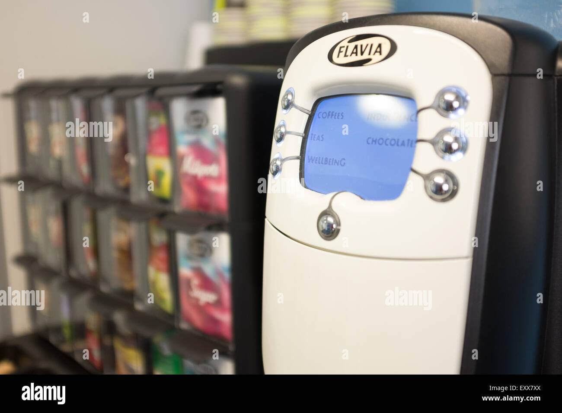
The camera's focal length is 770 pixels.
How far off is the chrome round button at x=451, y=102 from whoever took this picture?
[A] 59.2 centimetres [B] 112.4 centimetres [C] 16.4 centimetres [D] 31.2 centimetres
A
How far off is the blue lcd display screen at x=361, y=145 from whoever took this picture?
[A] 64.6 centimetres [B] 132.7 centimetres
A
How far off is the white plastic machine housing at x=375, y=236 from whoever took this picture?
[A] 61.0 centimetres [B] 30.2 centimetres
A
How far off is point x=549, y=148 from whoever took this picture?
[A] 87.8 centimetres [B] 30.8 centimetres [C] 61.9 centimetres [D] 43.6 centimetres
C
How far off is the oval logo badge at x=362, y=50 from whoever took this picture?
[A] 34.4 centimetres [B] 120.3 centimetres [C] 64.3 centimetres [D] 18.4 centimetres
C
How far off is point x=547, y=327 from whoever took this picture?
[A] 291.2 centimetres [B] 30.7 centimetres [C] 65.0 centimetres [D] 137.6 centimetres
C
